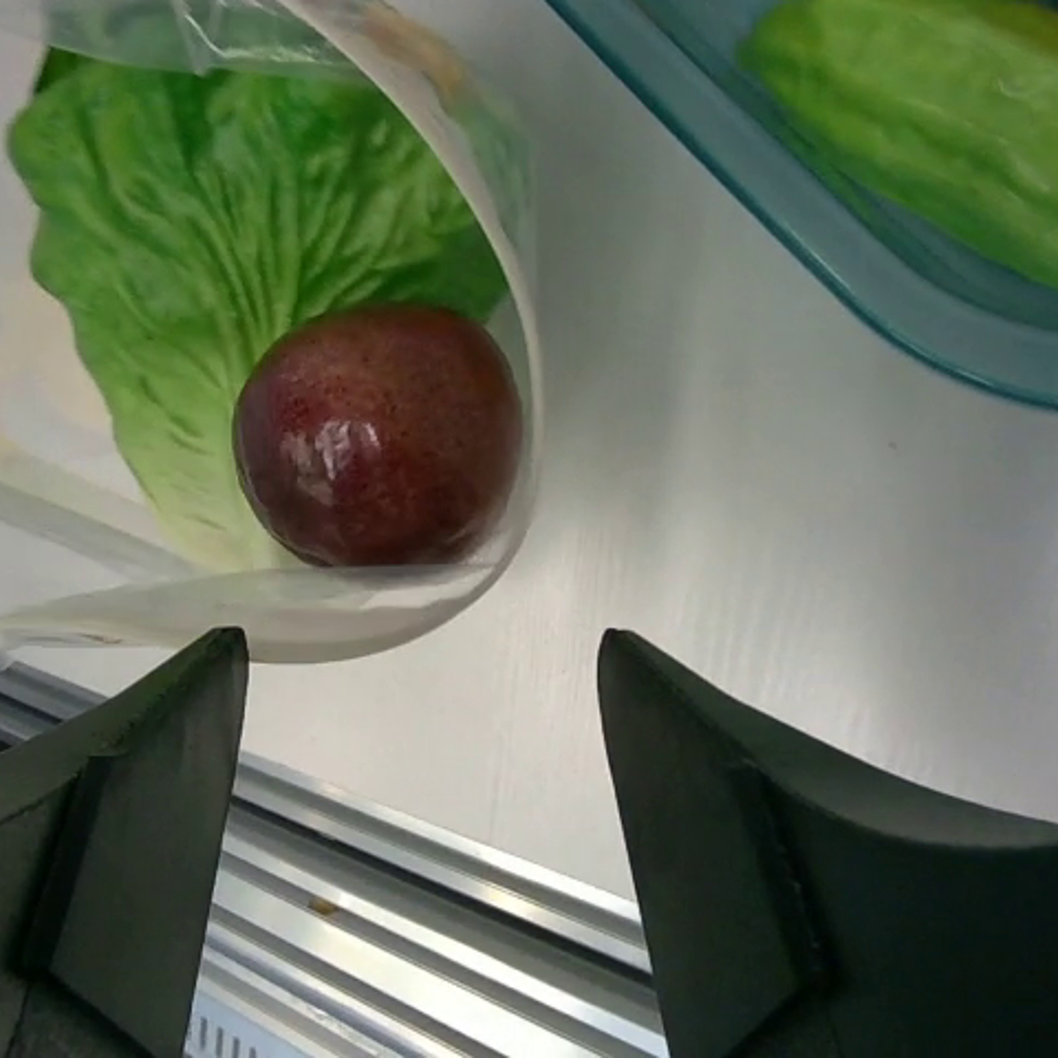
To reach the dark red round fruit near column 380, row 419 starting at the cucumber, which would be the wrong way to move in the image, right or left?
Right
Sorting the dark red round fruit near column 380, row 419 and the cucumber by pixel row counted from the top, smallest first, which ends up first in the list: the cucumber or the dark red round fruit near column 380, row 419?
The cucumber
Of the dark red round fruit near column 380, row 419 or the cucumber, which one would someone be wrong to call the one on the left in this photo?
The cucumber
